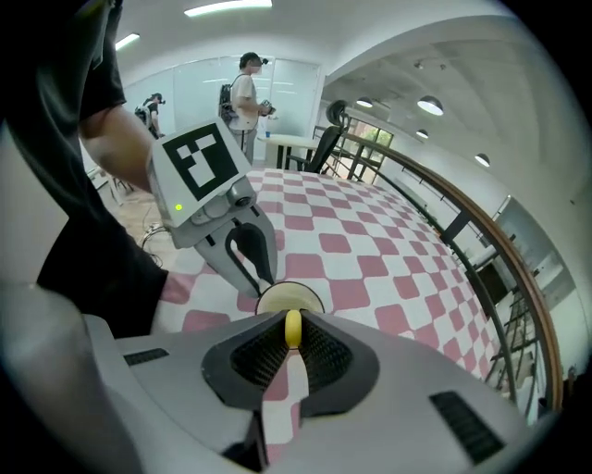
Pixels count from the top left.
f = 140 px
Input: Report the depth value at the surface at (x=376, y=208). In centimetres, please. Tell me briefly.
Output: Measured from the camera, the surface at (x=376, y=208) is 54 cm away.
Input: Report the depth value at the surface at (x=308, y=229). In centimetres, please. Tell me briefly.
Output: Measured from the camera, the surface at (x=308, y=229) is 38 cm away.
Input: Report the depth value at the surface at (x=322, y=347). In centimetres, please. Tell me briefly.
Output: Measured from the camera, the surface at (x=322, y=347) is 7 cm away.
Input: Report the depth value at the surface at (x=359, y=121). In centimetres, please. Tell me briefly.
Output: Measured from the camera, the surface at (x=359, y=121) is 370 cm away.
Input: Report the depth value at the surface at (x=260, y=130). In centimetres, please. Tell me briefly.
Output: Measured from the camera, the surface at (x=260, y=130) is 231 cm away.
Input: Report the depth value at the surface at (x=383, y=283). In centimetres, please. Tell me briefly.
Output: Measured from the camera, the surface at (x=383, y=283) is 29 cm away.
